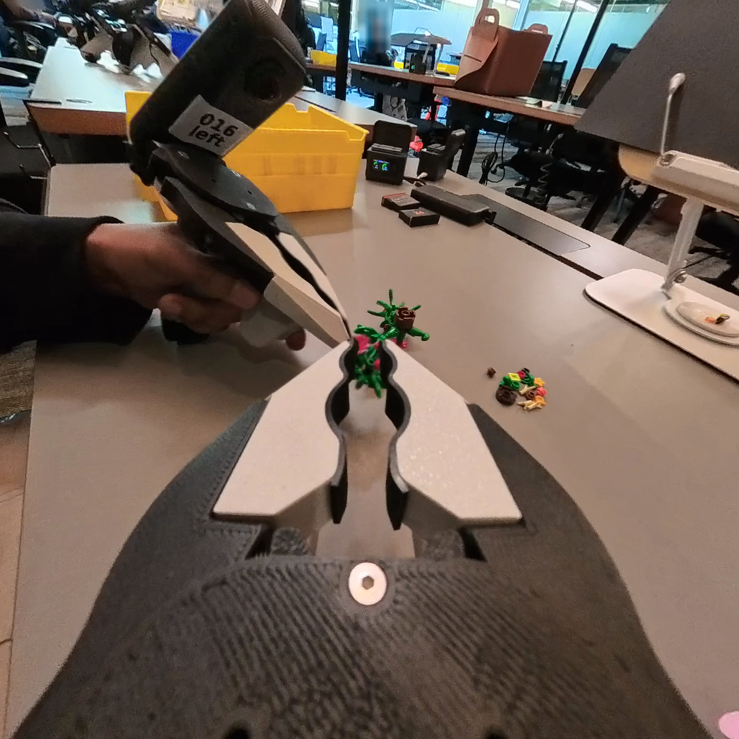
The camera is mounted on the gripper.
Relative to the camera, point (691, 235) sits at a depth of 0.351 metres.
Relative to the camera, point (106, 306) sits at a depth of 0.227 metres.
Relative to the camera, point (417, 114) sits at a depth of 2.950 metres.
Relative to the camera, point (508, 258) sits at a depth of 0.435 metres.
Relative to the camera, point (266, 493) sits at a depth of 0.068 metres.
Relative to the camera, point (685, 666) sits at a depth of 0.142 metres.
